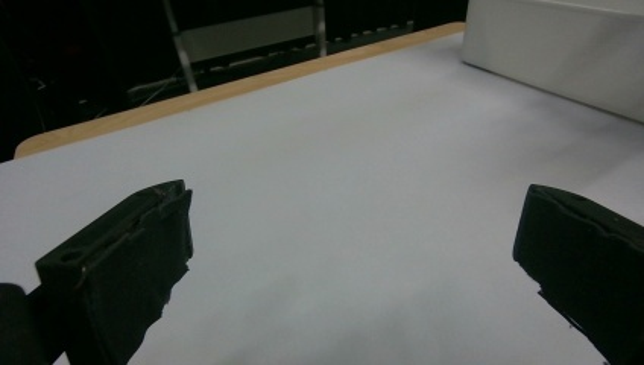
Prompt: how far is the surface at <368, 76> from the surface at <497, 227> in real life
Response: 285 millimeters

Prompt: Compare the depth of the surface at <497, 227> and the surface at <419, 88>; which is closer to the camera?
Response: the surface at <497, 227>

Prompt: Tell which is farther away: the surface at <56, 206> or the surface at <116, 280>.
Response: the surface at <56, 206>

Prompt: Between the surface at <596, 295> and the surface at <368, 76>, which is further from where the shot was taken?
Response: the surface at <368, 76>

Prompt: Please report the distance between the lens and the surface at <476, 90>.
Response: 406 millimeters

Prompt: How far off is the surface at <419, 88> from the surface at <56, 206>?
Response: 402 millimeters

